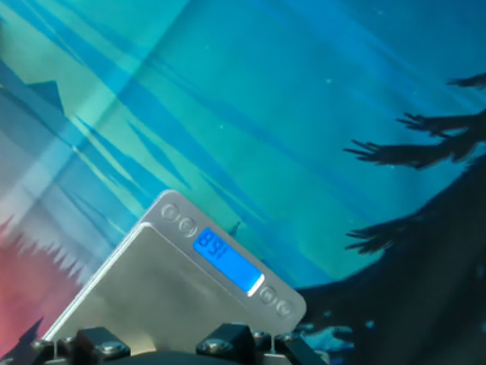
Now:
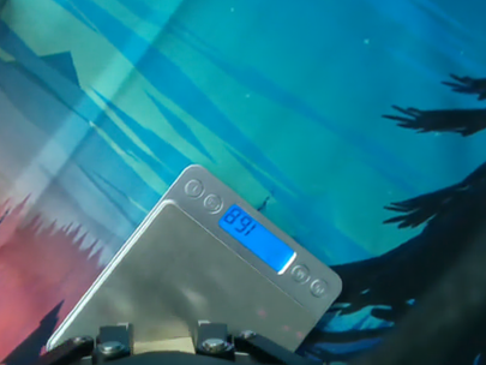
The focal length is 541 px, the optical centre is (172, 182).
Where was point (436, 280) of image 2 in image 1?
[391, 302]
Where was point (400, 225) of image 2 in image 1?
[359, 251]
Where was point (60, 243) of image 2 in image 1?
[41, 262]
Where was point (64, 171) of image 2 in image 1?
[47, 193]
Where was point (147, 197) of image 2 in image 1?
[125, 220]
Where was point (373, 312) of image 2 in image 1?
[335, 333]
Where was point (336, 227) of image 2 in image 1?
[301, 251]
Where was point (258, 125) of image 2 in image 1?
[231, 154]
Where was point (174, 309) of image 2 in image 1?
[148, 327]
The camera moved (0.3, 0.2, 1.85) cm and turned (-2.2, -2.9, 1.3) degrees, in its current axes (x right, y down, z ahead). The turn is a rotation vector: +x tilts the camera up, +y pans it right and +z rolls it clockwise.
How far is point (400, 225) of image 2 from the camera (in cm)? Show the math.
In image 1: (359, 251)
Lens distortion: small
Without the rotation = (359, 251) rotated by (2.2, 2.9, -1.3) degrees = (391, 226)
Parallax in x = 391 − 400 = -9 px, too small to triangulate
Depth ≈ 29.2 cm
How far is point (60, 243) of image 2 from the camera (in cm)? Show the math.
In image 1: (41, 262)
Lens distortion: small
Without the rotation = (41, 262) rotated by (2.2, 2.9, -1.3) degrees = (72, 243)
Parallax in x = 72 − 60 = 12 px
Pixels from centre = 72 − 172 = -100 px
Depth = (focal length × move right − pixels from centre × move ahead) ÷ parallax = (541 × 0.3 − (-100) × 1.85) ÷ 12 = (162.3 − (-185)) ÷ 12 = 347.3 ÷ 12 = 28.9 cm
